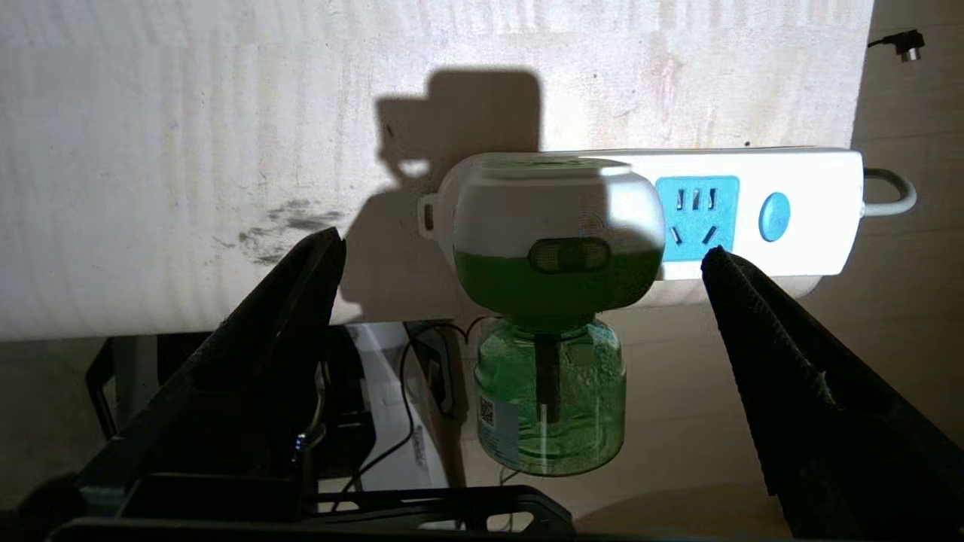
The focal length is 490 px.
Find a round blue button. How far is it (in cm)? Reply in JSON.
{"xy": [774, 213], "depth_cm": 19.0}
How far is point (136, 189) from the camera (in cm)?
20.7
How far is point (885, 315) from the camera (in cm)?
108.6
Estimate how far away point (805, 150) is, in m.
0.19
